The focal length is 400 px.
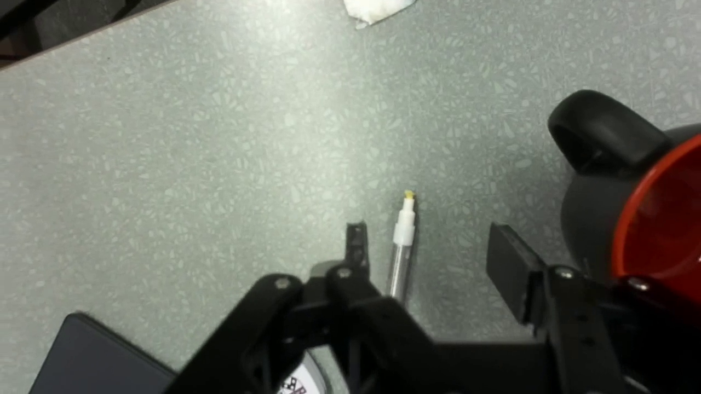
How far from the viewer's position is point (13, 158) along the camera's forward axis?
274 millimetres

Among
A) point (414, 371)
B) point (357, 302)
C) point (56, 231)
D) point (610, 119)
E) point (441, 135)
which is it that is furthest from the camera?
point (56, 231)

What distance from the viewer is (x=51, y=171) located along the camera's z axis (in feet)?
0.88

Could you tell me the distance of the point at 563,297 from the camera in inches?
4.10

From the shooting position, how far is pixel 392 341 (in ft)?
0.29

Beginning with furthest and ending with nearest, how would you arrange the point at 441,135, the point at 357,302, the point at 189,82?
the point at 189,82 → the point at 441,135 → the point at 357,302

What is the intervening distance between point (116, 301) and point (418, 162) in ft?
0.72

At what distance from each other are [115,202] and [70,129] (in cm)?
5.6

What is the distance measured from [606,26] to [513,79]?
4.8 centimetres

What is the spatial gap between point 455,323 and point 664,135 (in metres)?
0.14

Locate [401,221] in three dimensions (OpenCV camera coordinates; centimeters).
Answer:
(2.7, 1.3, 22.3)

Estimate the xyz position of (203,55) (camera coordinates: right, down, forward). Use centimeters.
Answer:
(-8.9, -8.6, 24.0)

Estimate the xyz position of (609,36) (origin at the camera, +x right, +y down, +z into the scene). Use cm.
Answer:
(12.7, -8.0, 19.9)

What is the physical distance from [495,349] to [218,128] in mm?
204

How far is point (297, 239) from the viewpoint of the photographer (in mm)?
241

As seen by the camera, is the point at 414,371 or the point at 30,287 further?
the point at 30,287

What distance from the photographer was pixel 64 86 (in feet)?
0.85

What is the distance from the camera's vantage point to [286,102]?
23.4 cm

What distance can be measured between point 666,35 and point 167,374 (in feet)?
1.12

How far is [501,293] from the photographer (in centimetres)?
15.3

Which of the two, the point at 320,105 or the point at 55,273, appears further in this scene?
the point at 55,273

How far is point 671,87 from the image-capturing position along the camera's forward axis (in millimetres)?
196

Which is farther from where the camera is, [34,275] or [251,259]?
[34,275]
